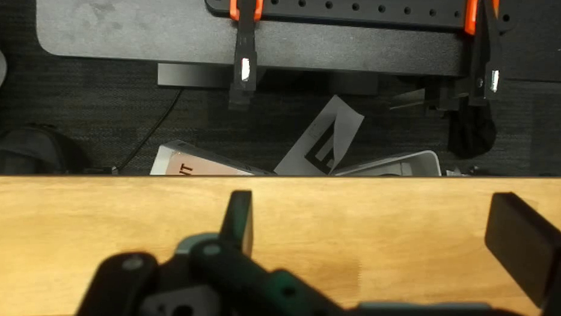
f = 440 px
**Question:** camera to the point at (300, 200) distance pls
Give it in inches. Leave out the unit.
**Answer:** 19.8

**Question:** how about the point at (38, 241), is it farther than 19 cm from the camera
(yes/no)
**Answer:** yes

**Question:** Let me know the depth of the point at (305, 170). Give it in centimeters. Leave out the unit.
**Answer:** 134.7

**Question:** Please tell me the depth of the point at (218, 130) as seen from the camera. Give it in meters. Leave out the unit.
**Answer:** 1.264

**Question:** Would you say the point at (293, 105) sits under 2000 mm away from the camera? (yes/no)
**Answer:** yes

